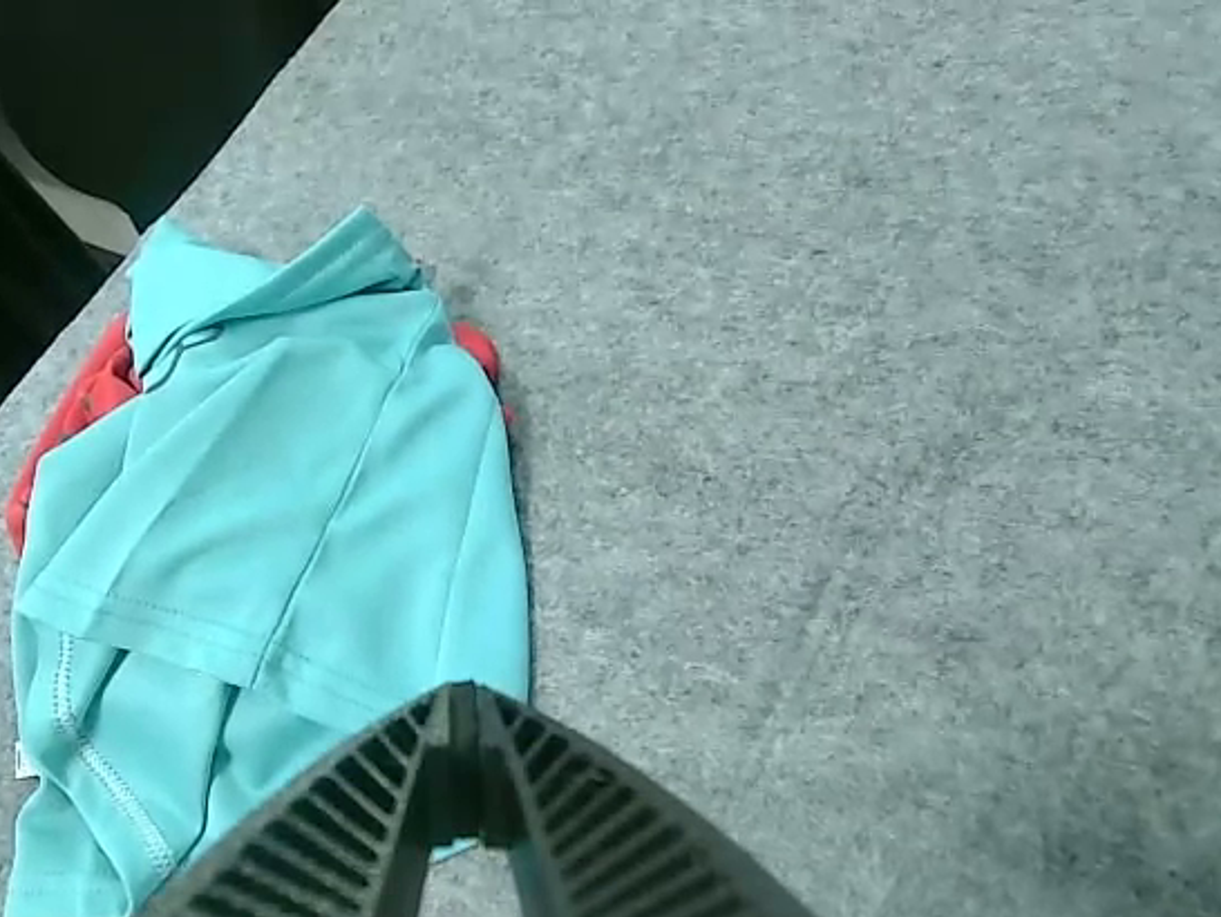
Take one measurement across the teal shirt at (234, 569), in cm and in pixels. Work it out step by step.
Physical span ≈ 17.4 cm
Edges: (16, 569), (526, 569)
Span in the image = 526 - 16 = 510 px
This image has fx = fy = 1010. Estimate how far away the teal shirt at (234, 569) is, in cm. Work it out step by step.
Distance = focal length · physical span / span in the image = 1010 · 17.4 / 510 = 34.5 cm
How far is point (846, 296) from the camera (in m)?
0.365
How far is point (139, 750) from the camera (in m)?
0.343
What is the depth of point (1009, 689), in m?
0.287
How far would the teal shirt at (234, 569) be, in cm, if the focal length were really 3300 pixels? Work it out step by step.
Distance = focal length · physical span / span in the image = 3300 · 17.4 / 510 = 112.6 cm
